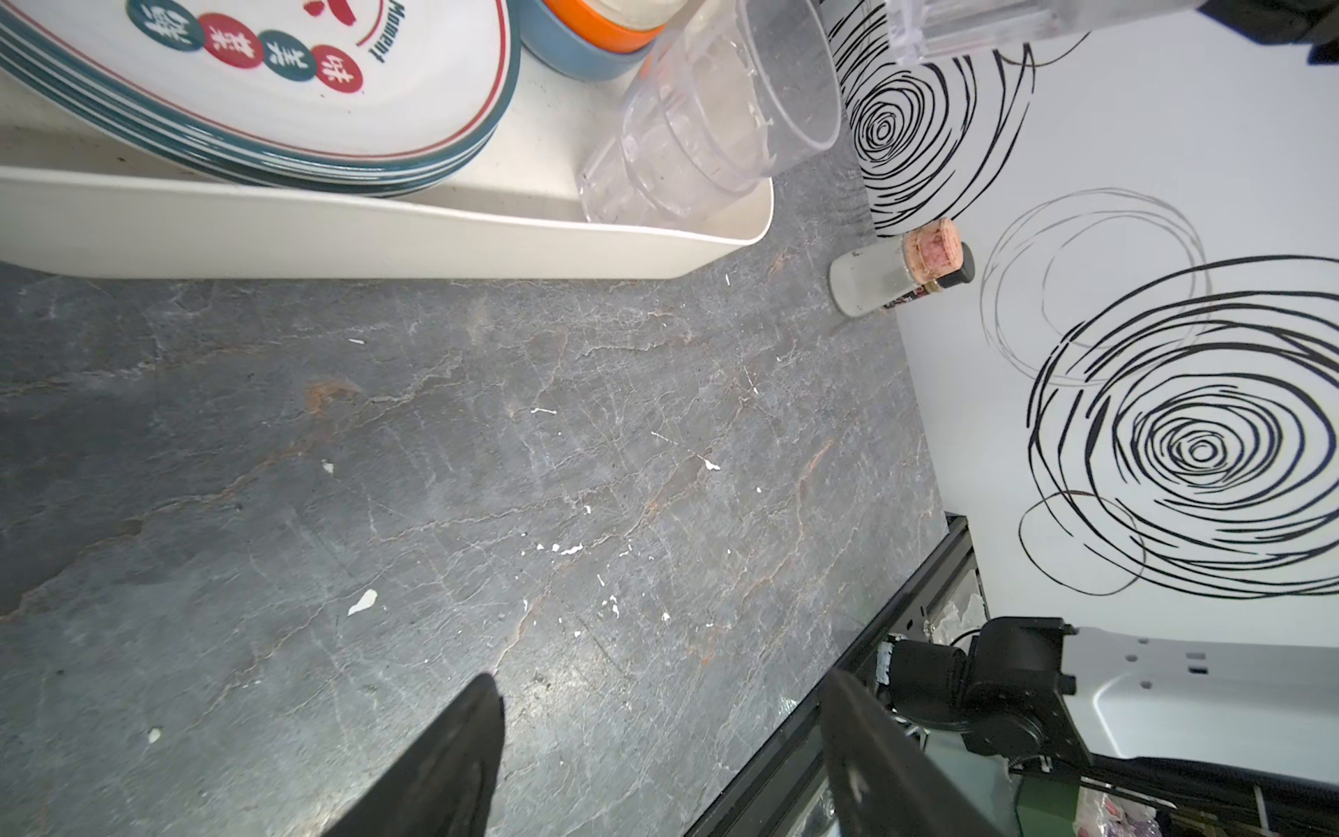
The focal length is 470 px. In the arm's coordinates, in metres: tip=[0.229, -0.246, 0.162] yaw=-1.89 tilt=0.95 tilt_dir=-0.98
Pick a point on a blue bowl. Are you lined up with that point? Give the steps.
Blue bowl: pixel (555, 44)
Spot straight below the gripper: (429, 617)
Gap right in the picture ~ 0.026 m
Gap up in the picture ~ 0.285 m
Picture right, in the arm's axes = (cos(yaw), sin(yaw)) = (cos(-1.89), sin(-1.89)) = (-0.314, -0.949)
Picture up, in the arm's axes = (-sin(yaw), cos(yaw)) = (0.949, -0.314)
Move = gap right * picture right + gap up * picture up = 0.026 * (-0.314, -0.949) + 0.285 * (0.949, -0.314) = (0.262, -0.114) m
New position = tip + move = (0.229, -0.246) + (0.262, -0.114) = (0.491, -0.360) m
Distance to move = sqrt(0.262**2 + (-0.114)**2) = 0.286 m
Lined up (within 0.02 m)? 0.286 >= 0.02, so no
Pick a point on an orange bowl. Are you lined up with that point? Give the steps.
Orange bowl: pixel (602, 33)
Spot straight below the gripper: (429, 617)
Gap right in the picture ~ 0.043 m
Gap up in the picture ~ 0.286 m
Picture right, in the arm's axes = (cos(yaw), sin(yaw)) = (cos(-1.89), sin(-1.89)) = (-0.314, -0.949)
Picture up, in the arm's axes = (-sin(yaw), cos(yaw)) = (0.949, -0.314)
Move = gap right * picture right + gap up * picture up = 0.043 * (-0.314, -0.949) + 0.286 * (0.949, -0.314) = (0.258, -0.131) m
New position = tip + move = (0.229, -0.246) + (0.258, -0.131) = (0.487, -0.377) m
Distance to move = sqrt(0.258**2 + (-0.131)**2) = 0.289 m
Lined up (within 0.02 m)? 0.289 >= 0.02, so no
